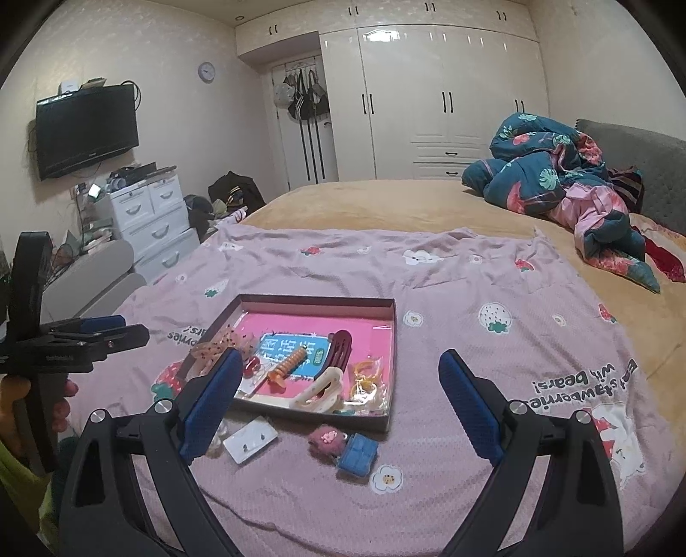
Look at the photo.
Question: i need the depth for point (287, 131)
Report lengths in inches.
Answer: 118.9 inches

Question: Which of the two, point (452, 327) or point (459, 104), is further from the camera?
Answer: point (459, 104)

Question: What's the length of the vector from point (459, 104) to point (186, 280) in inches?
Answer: 107.0 inches

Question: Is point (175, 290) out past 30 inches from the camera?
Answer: no

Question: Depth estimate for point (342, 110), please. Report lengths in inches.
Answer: 89.7 inches

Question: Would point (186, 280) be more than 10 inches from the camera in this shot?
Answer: yes

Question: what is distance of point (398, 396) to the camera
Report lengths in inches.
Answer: 12.3 inches

